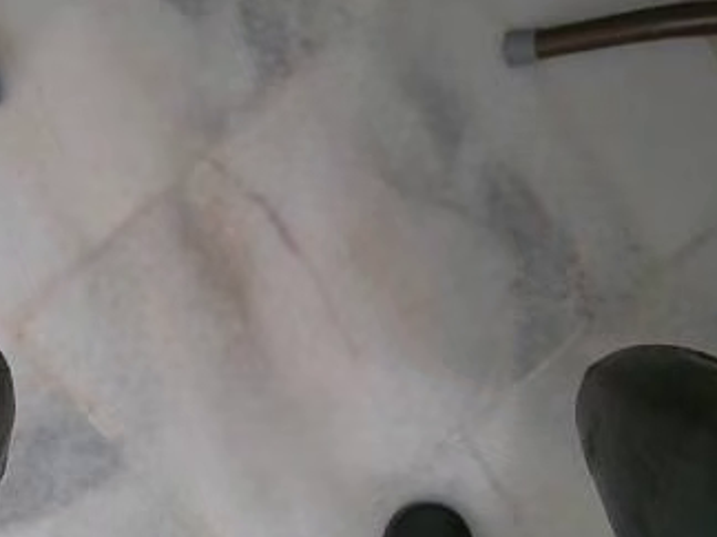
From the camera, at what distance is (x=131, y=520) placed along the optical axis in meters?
0.628

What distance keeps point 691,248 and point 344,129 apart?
0.865 feet

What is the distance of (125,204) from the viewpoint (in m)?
0.661

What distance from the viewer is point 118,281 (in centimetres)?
65.2

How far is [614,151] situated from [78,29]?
408mm

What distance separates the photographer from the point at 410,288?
2.183 ft

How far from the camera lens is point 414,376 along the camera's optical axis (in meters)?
0.656

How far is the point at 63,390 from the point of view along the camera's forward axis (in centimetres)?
63.8

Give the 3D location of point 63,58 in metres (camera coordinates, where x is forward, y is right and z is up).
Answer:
(0.673, -0.225, 0.160)

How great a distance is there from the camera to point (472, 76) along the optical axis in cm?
69.1

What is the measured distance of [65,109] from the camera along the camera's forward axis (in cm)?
66.8

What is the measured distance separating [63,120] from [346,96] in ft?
0.701

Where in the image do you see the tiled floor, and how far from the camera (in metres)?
(253, 199), 0.668 metres

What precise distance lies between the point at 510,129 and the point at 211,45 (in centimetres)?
23.0

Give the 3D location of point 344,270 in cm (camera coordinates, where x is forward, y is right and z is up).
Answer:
(66.4, -1.2, -0.2)
